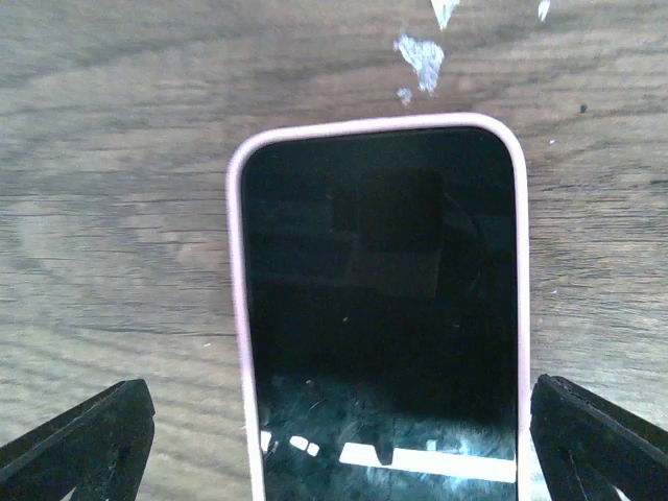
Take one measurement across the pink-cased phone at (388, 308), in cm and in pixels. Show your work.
Actual size: about 7.8 cm
Endpoints: (235, 311), (529, 306)
Size in the image = sqrt((529 - 235)^2 + (311 - 306)^2) = 294 px
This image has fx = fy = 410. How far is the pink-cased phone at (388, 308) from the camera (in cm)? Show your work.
Distance from the camera = focal length * actual size / size in the image = 410 * 7.8 / 294 = 10.9 cm
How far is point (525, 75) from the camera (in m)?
0.106
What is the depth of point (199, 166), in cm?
12.1
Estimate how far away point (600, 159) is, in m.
0.106
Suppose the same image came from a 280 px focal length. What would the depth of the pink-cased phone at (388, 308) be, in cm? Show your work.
Distance from the camera = focal length * actual size / size in the image = 280 * 7.8 / 294 = 7.4 cm
